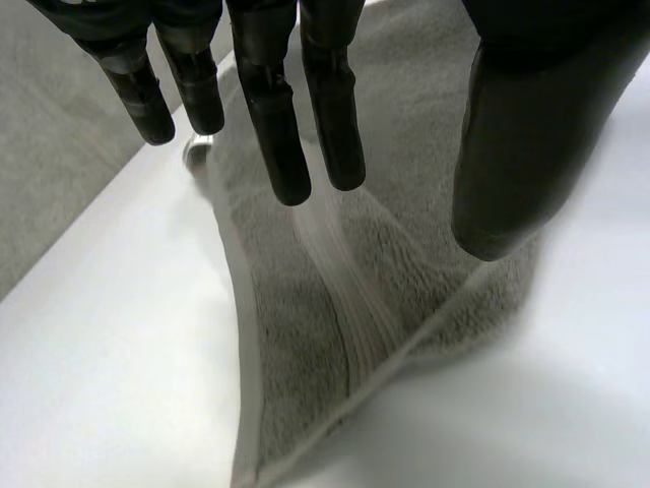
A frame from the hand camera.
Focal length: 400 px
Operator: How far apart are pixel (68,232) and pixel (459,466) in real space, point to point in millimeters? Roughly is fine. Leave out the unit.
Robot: 662
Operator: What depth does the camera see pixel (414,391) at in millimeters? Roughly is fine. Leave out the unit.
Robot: 176
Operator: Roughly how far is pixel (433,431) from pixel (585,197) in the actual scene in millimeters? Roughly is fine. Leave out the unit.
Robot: 139
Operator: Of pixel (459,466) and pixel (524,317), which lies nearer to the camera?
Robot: pixel (459,466)
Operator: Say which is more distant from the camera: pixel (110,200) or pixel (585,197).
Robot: pixel (110,200)
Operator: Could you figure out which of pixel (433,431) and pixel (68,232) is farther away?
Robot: pixel (68,232)
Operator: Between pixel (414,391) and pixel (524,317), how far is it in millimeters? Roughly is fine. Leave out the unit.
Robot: 59
